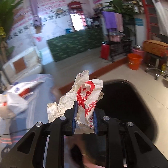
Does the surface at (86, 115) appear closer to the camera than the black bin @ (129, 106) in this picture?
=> Yes.
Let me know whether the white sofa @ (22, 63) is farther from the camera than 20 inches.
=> Yes.
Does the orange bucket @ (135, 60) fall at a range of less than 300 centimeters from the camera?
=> Yes.
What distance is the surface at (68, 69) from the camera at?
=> 163.4 centimeters.
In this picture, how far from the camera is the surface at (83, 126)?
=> 8.7 centimeters.
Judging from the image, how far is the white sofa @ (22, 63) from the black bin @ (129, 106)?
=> 218.1 centimeters.
